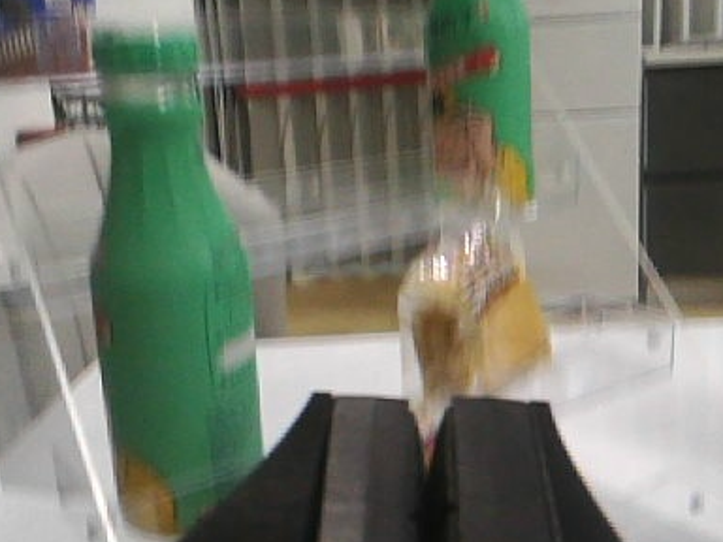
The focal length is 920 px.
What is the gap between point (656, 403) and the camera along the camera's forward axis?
2.423 feet

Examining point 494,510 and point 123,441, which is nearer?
point 494,510

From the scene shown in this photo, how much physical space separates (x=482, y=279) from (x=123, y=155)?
7.83 inches

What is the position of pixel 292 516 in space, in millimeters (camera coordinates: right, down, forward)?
(-6, 23, 88)

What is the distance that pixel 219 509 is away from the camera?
89 millimetres

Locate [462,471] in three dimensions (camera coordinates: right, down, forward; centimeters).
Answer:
(1.0, 2.1, 9.6)

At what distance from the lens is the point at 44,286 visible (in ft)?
1.469

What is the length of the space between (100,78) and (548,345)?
289 mm

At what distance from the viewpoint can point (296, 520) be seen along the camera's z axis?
88 millimetres

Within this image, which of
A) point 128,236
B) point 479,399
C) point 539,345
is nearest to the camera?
point 479,399

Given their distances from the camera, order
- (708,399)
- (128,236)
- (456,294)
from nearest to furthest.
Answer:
(128,236)
(456,294)
(708,399)

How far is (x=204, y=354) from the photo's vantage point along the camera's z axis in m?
0.386

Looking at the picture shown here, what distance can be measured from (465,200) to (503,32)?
0.100 m

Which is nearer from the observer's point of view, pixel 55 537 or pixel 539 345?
pixel 539 345

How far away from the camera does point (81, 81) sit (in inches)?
19.26

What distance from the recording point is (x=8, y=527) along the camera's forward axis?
0.629 meters

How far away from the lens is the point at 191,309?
1.249 ft

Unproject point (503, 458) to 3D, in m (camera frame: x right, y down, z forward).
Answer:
(0.015, 0.020, 0.099)

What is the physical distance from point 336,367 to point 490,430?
78.6 centimetres

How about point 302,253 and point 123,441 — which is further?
point 302,253

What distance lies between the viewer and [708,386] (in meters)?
0.763

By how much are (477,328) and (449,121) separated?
143 millimetres

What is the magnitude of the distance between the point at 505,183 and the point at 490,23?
9.5 cm
